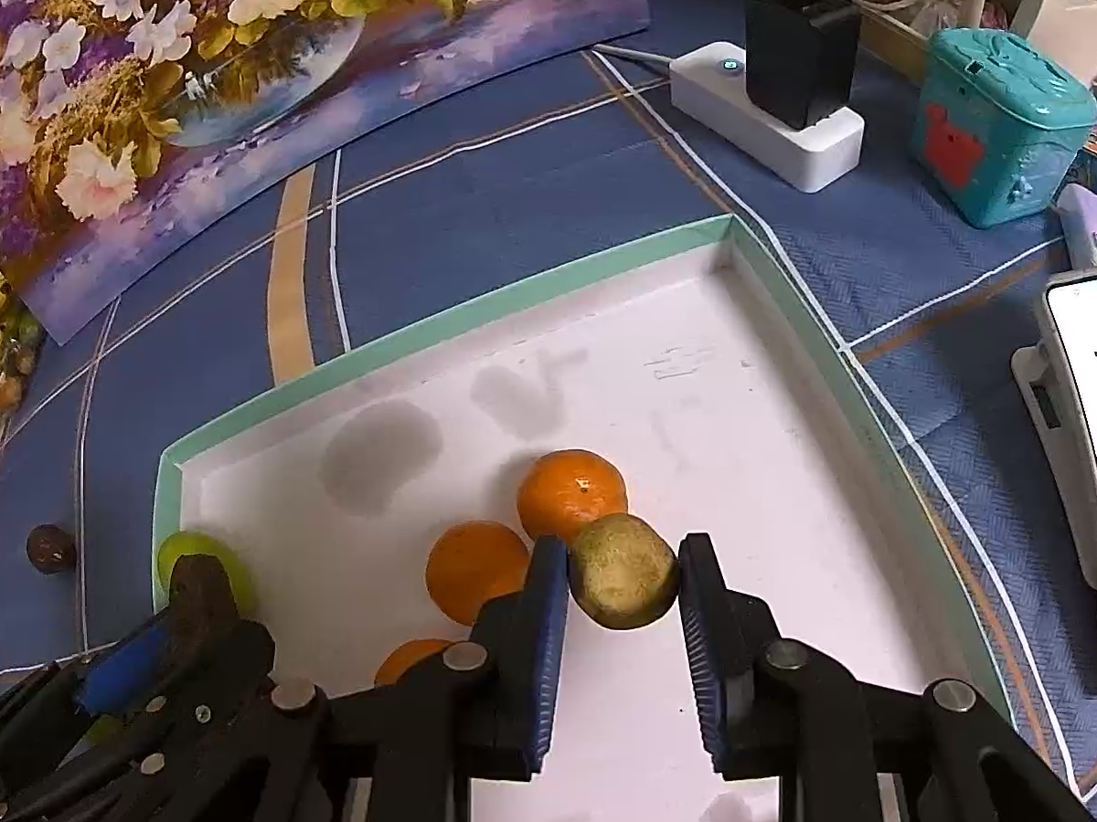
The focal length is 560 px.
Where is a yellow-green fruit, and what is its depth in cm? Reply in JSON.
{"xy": [623, 572], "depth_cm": 10.7}
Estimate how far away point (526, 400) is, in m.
0.219
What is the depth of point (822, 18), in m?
0.184
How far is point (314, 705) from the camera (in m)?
0.062
